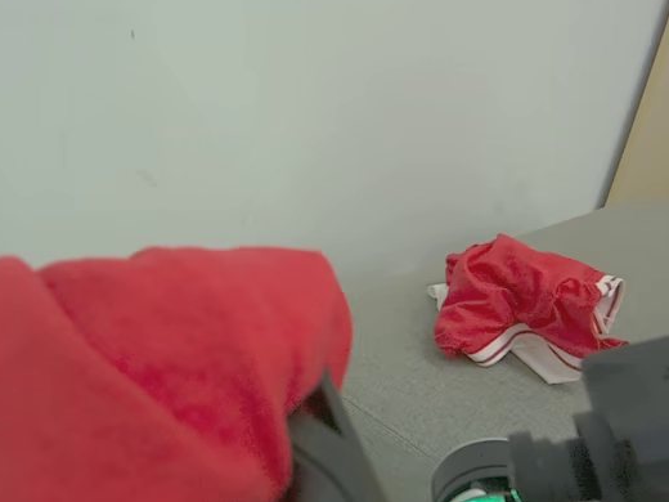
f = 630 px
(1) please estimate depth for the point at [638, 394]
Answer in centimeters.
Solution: The camera is separated from the point at [638, 394] by 11.4 cm.
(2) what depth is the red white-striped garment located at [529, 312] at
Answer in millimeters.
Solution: The estimated depth of the red white-striped garment located at [529, 312] from the camera is 606 mm.
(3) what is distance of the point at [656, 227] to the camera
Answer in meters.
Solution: The point at [656, 227] has a depth from the camera of 0.994 m.
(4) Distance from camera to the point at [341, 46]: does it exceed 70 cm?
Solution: Yep
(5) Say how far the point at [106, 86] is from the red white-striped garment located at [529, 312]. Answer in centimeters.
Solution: The distance separating the point at [106, 86] and the red white-striped garment located at [529, 312] is roughly 49.3 cm.
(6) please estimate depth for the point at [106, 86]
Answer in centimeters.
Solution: The range from the camera to the point at [106, 86] is 67.1 cm.
